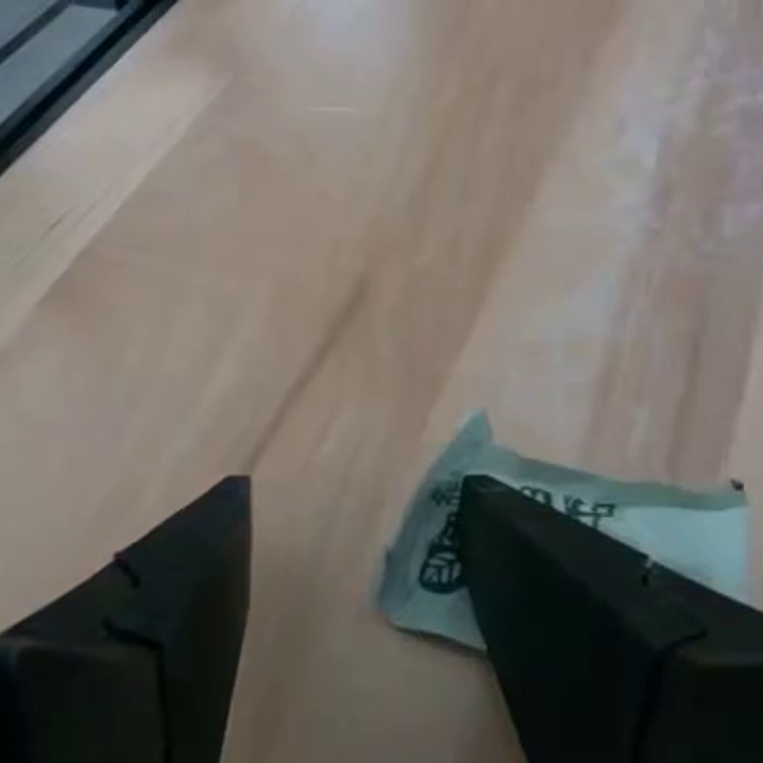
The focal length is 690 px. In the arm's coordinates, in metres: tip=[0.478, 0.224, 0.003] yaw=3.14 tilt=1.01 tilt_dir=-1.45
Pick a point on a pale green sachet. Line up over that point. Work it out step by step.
Pale green sachet: pixel (683, 539)
Going straight down, the gripper lands at: (361, 522)
Error right in the image ~ 0.048 m
Error up in the image ~ -0.007 m
Image right, in the arm's axes = (cos(yaw), sin(yaw)) = (cos(3.14), sin(3.14)) = (-1.000, 0.002)
Image up, in the arm's axes = (-sin(yaw), cos(yaw)) = (-0.002, -1.000)
Move = error right * image right + error up * image up = 0.048 * (-1.000, 0.002) + (-0.007) * (-0.002, -1.000) = (-0.048, 0.007) m
Target = tip + move = (0.478, 0.224) + (-0.048, 0.007) = (0.430, 0.231) m
Length of the move = sqrt((-0.048)**2 + 0.007**2) = 0.049 m
Already lined up (within 0.02 m)? 0.049 >= 0.02, so no
